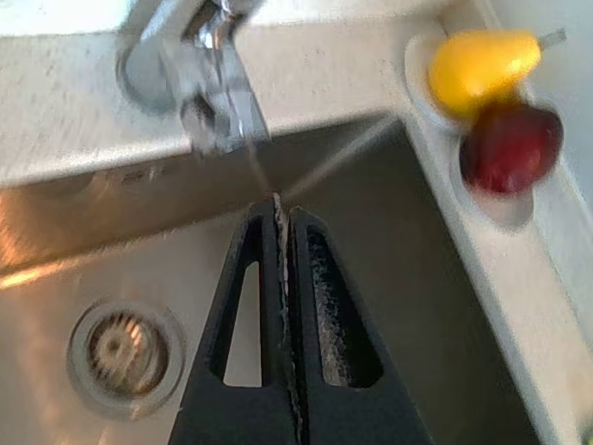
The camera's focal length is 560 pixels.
range to the point at (115, 371): 50.4 cm.
camera range gap the point at (294, 51) over the point at (203, 57): 16.7 cm.
further back: the point at (535, 432) or the point at (216, 236): The point at (216, 236).
camera-to-point at (108, 378) distance: 49.7 cm.
